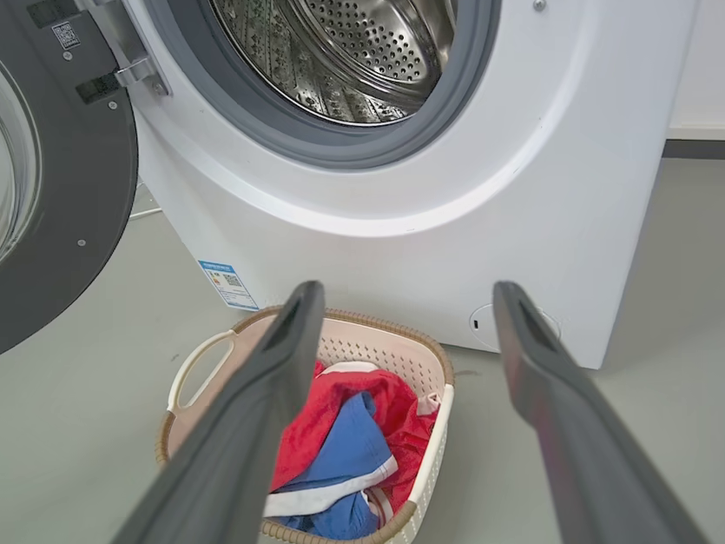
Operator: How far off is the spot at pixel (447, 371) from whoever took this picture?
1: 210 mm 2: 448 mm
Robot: 2
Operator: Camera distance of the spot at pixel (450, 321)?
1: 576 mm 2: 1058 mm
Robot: 1
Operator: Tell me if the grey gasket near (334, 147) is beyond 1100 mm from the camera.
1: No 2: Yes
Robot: 1
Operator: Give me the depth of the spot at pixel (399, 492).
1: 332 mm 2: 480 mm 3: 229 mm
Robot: 2
